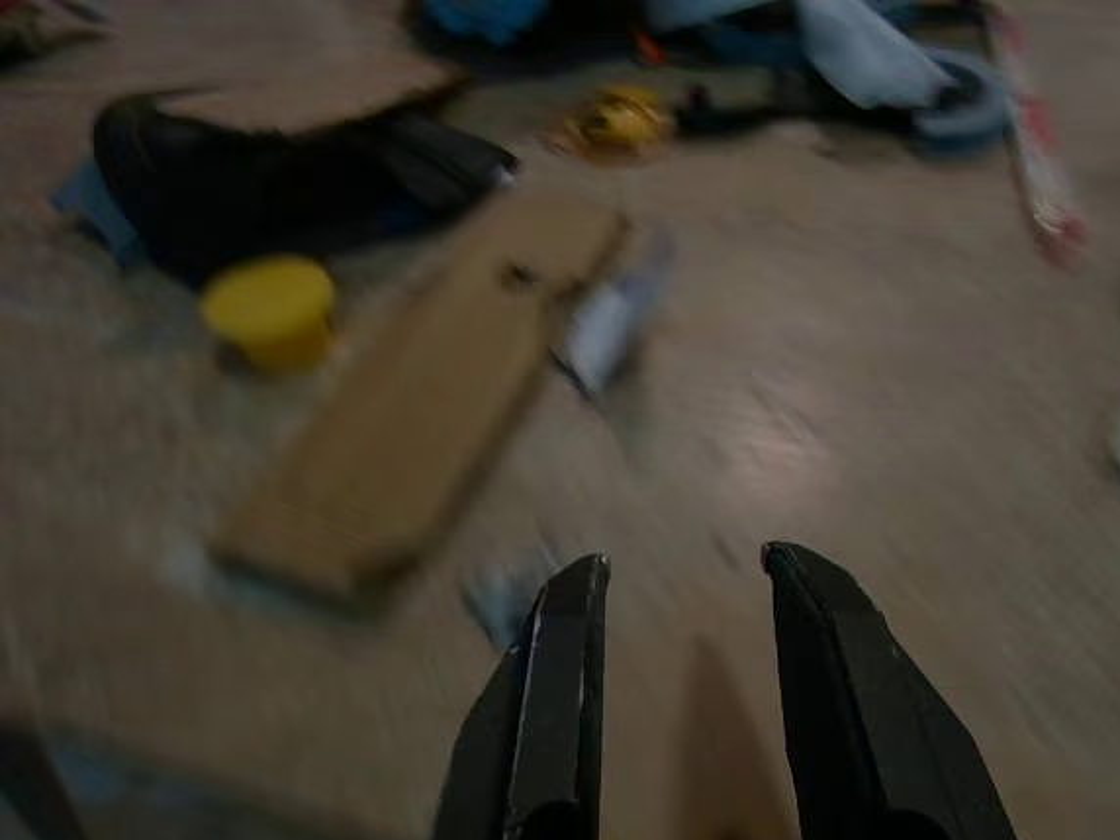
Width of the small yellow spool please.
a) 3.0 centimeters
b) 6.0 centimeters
a

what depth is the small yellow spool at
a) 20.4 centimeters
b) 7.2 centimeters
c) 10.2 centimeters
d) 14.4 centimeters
a

